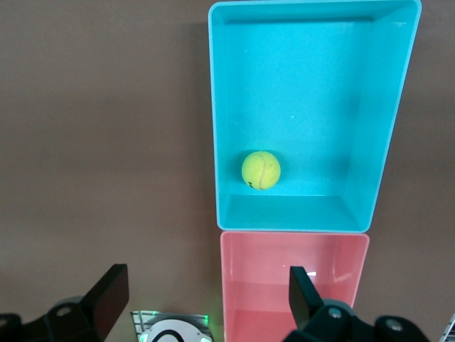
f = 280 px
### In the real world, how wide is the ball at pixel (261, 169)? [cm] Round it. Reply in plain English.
Probably around 6 centimeters.

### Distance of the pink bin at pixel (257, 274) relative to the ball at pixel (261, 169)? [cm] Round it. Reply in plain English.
Approximately 29 centimeters.

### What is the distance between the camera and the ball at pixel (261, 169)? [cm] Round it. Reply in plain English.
Estimated at 44 centimeters.

